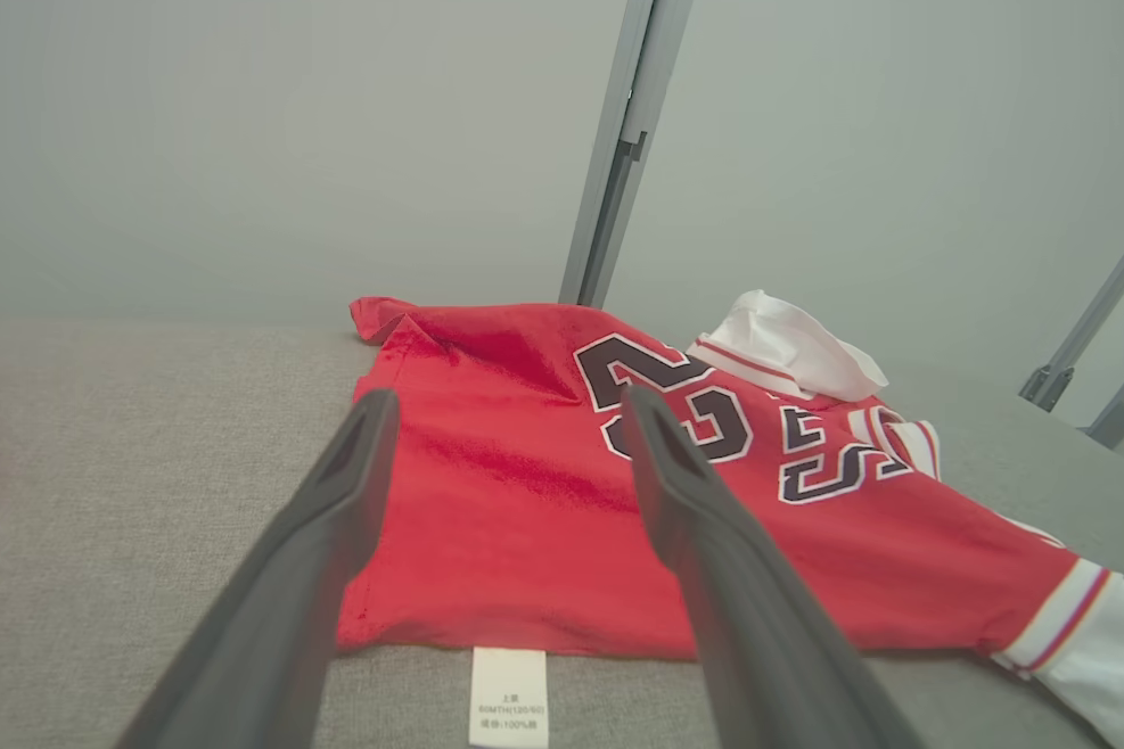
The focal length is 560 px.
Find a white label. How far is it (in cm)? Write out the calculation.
Location: (507, 707)
Opposite edges: (470, 698), (547, 698)
Size in pixels = 547 − 470 = 77 px
Real size ≈ 2.6 cm
Distance from the camera = focal length × real size ÷ size in pixels = 560 × 2.6 ÷ 77 = 18.9 cm
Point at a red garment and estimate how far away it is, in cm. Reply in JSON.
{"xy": [513, 565], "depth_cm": 22.3}
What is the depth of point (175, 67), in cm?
51.0
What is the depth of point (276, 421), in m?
0.283
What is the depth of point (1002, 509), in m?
0.342
